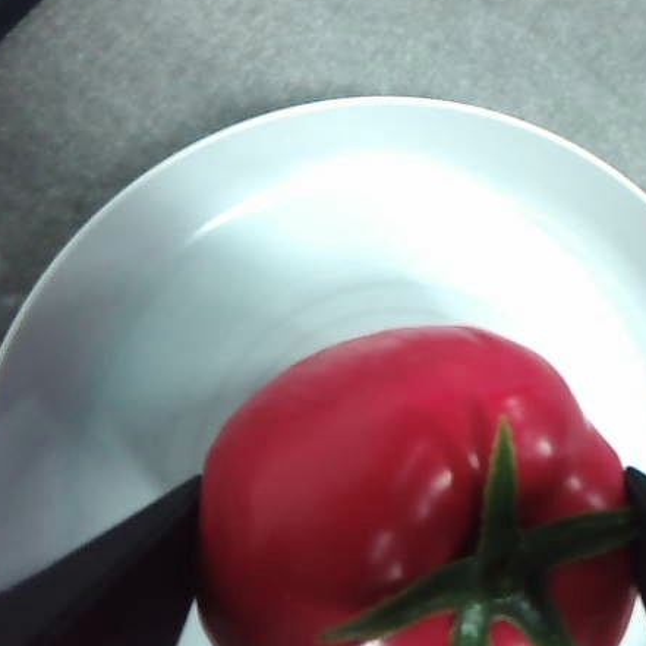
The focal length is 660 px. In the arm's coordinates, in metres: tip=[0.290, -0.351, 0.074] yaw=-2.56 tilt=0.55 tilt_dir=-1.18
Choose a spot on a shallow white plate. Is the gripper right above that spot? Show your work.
Shallow white plate: at (314, 226)
Where the gripper would land: (423, 490)
Gap right in the picture: about -0.023 m
Gap up in the picture: about 0.064 m
Picture right, in the arm's axes = (cos(yaw), sin(yaw)) = (cos(-2.56), sin(-2.56)) = (-0.836, -0.549)
Picture up, in the arm's axes = (-sin(yaw), cos(yaw)) = (0.549, -0.836)
Move = gap right * picture right + gap up * picture up = -0.023 * (-0.836, -0.549) + 0.064 * (0.549, -0.836) = (0.054, -0.041) m
New position = tip + move = (0.290, -0.351) + (0.054, -0.041) = (0.344, -0.392) m
Length of the move = sqrt(0.054^2 + (-0.041)^2) = 0.068 m
Lined up (within 0.02 m)? 0.068 >= 0.02, so no
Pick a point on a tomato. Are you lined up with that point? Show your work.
Tomato: at (350, 476)
Where the gripper would land: (423, 490)
Gap right in the picture: about -0.013 m
Gap up in the picture: about 0.004 m
Picture right, in the arm's axes = (cos(yaw), sin(yaw)) = (cos(-2.56), sin(-2.56)) = (-0.836, -0.549)
Picture up, in the arm's axes = (-sin(yaw), cos(yaw)) = (0.549, -0.836)
Move = gap right * picture right + gap up * picture up = -0.013 * (-0.836, -0.549) + 0.004 * (0.549, -0.836) = (0.013, 0.004) m
New position = tip + move = (0.290, -0.351) + (0.013, 0.004) = (0.303, -0.347) m
Length of the move = sqrt(0.013^2 + 0.004^2) = 0.014 m
Lined up (within 0.02 m)? 0.014 < 0.02, so yes
